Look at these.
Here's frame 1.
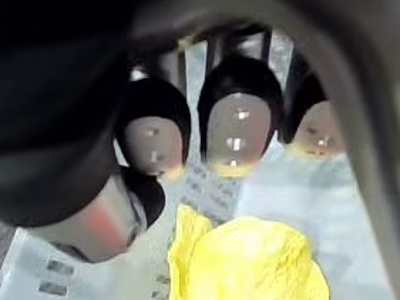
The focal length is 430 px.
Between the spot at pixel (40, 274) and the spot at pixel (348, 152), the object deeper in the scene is the spot at pixel (40, 274).
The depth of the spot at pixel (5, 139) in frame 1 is 6.3 centimetres.
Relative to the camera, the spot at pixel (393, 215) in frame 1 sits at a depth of 6.6 centimetres.
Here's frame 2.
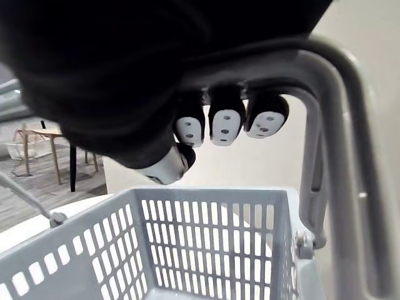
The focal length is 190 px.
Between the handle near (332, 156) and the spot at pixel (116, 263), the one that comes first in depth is the handle near (332, 156).
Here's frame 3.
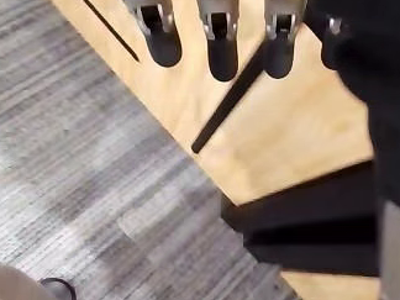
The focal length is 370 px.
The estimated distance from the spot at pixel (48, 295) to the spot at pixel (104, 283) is 55.9 centimetres.
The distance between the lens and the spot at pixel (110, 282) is 79.8 centimetres.
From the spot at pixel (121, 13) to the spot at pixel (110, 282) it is 51.8 centimetres.
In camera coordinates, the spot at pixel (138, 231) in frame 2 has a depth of 31.1 centimetres.
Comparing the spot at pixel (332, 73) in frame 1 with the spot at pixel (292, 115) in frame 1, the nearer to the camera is the spot at pixel (332, 73) in frame 1.
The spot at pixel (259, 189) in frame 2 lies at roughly 24.5 centimetres from the camera.
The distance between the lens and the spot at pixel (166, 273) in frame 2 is 31.9 centimetres.
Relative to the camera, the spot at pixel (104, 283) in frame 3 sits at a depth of 79.5 centimetres.
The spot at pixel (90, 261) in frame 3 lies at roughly 80.8 centimetres from the camera.
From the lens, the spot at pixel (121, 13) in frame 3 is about 59.5 centimetres away.
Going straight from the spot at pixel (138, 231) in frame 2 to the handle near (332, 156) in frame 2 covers 31.8 centimetres.
